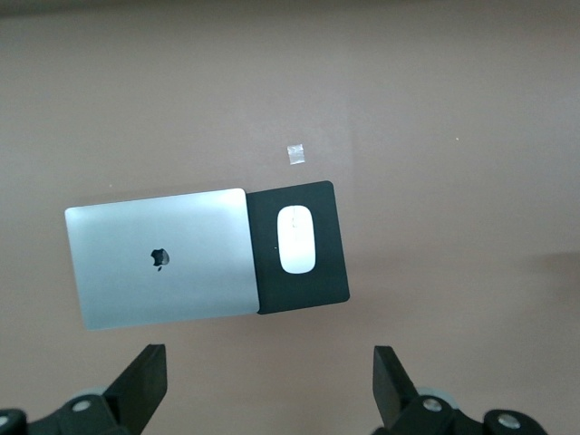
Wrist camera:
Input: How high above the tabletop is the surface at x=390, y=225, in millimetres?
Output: 0 millimeters.
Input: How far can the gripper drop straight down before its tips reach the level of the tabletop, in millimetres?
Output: 426 millimeters.
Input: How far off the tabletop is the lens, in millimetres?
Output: 585 millimeters.
